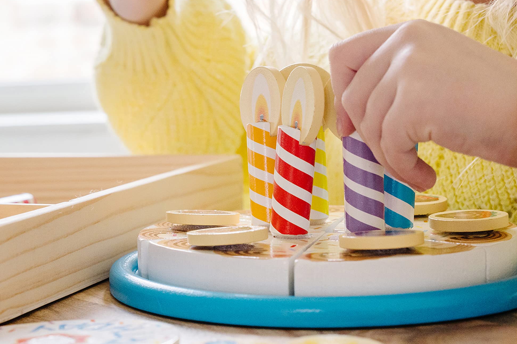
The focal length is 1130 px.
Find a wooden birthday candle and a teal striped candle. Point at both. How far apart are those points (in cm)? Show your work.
Wooden birthday candle: pixel (297, 151), depth ≈ 60.5 cm
Teal striped candle: pixel (398, 203), depth ≈ 59.2 cm
Offset across the image ≈ 5.9 cm
Depth offset = 60.5 - 59.2 = 1.3 cm
Straight-line distance = √(offset across the image² + depth offset²) = √(5.9² + 1.3²) = 6.0 cm
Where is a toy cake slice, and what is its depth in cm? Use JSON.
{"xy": [223, 260], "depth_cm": 52.3}
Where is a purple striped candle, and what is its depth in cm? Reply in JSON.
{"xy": [362, 186], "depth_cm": 58.2}
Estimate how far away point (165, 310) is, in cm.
51.7
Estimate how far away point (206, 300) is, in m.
0.51
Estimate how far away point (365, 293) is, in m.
0.51
